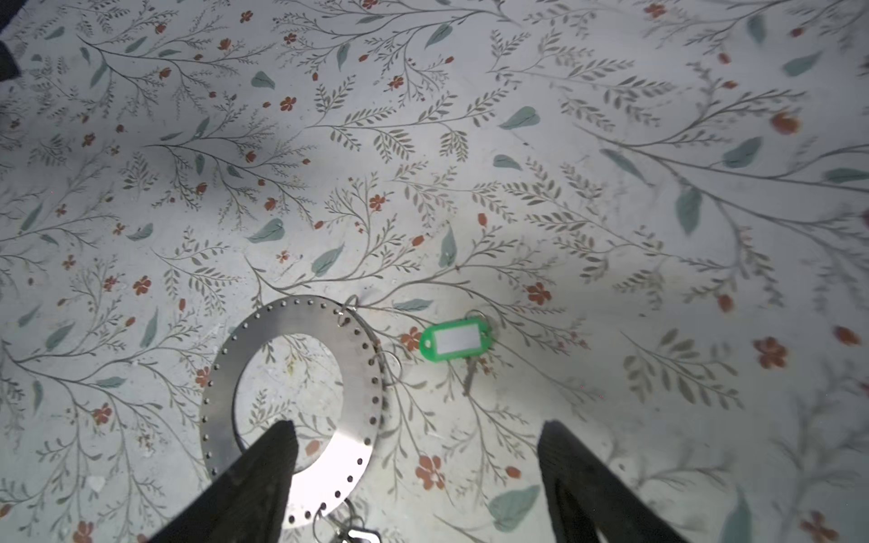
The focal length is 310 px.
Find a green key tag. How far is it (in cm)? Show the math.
Pixel: (454, 340)
Edge pixels: (420, 345), (491, 334)
Size in the image = sqrt((491 - 420)**2 + (345 - 334)**2) = 72 px
Physical size ~ 4.9 cm
Distance = focal length * physical size / size in the image = 310 * 4.9 / 72 = 21.1 cm
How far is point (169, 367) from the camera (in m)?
0.238
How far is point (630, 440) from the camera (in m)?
0.174
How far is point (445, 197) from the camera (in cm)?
23.8
